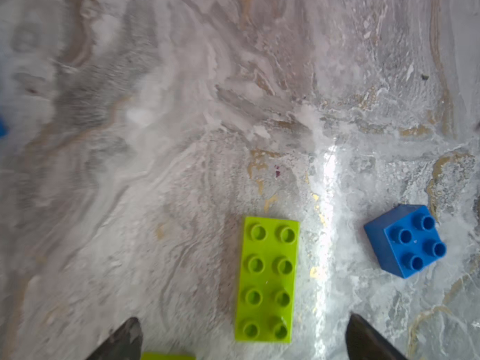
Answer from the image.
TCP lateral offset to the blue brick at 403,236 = 3.7 in right
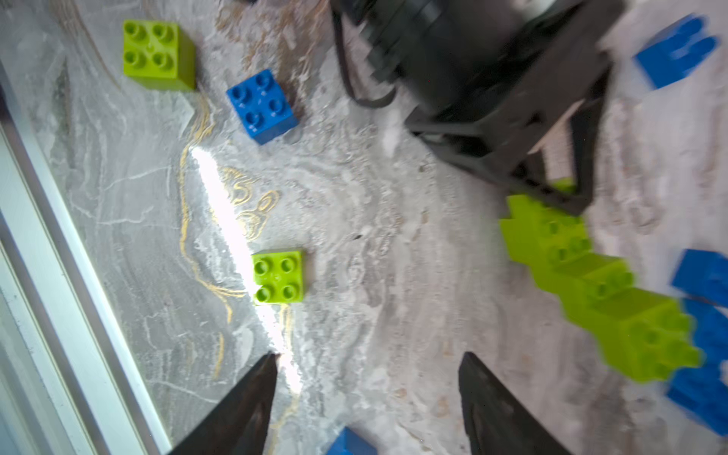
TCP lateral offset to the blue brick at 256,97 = 2.8 in left
